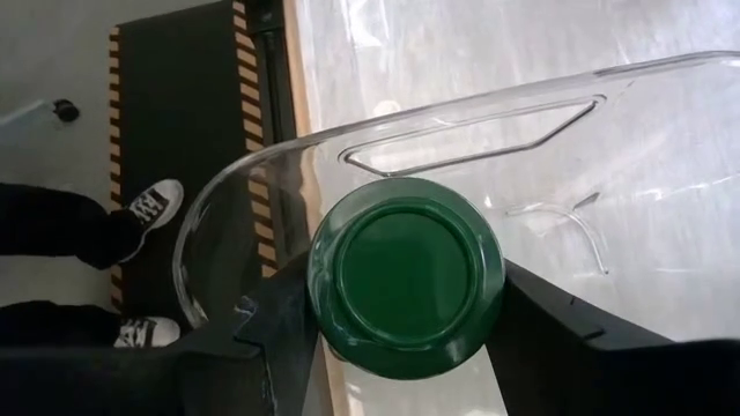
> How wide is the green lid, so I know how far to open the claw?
Approx. 4.4 centimetres
